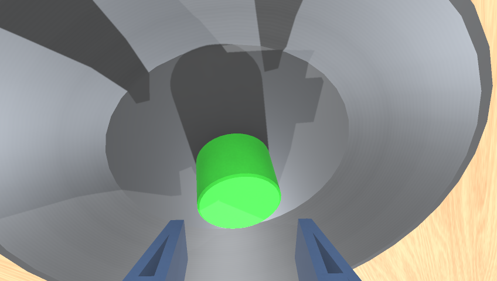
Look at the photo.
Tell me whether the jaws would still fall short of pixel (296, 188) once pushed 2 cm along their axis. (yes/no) Yes.
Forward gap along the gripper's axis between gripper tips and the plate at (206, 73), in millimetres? Looks like 14 mm.
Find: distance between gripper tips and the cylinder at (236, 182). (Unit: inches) approx 0.8 in
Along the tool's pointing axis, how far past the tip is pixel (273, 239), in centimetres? Something like 3.6 cm.
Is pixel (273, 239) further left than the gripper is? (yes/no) No.
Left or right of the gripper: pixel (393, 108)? Right, that's it.
